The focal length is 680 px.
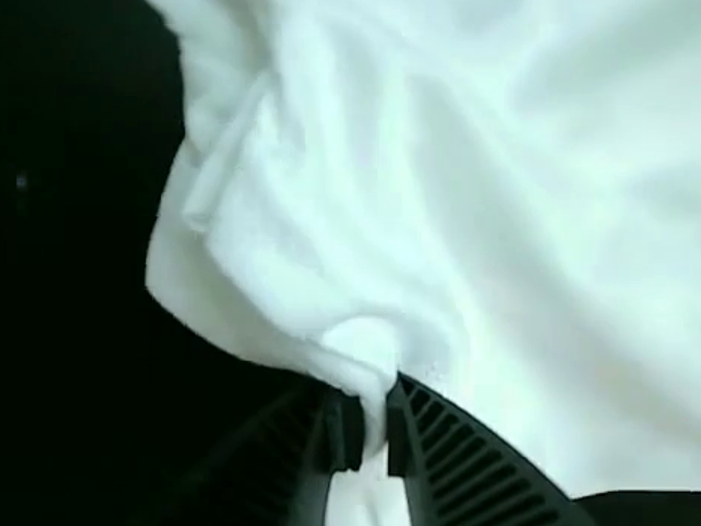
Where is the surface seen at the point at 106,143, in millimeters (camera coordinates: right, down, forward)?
(-47, -23, 135)

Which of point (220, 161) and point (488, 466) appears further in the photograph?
point (220, 161)

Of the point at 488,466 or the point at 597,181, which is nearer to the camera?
the point at 488,466

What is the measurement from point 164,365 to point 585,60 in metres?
0.106

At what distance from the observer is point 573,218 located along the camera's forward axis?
0.423 feet

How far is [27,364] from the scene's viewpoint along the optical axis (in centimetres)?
15.4

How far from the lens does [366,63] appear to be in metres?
0.122

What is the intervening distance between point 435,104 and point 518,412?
0.066 m

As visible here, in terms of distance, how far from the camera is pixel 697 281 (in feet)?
0.432

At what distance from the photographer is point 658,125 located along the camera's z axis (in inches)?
4.94

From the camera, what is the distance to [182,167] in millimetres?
132

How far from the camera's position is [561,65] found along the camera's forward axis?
0.122 m

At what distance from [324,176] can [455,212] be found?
0.026m

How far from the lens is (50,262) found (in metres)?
0.145

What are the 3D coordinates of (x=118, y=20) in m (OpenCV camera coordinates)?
(-0.042, -0.044, 0.127)

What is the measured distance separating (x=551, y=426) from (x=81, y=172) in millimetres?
109

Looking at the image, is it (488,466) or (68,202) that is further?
(68,202)

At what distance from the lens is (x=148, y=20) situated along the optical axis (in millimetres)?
127

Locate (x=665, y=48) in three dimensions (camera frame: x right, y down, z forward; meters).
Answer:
(0.057, -0.039, 0.121)

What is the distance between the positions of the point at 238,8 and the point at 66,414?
97 mm

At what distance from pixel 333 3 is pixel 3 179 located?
0.073m
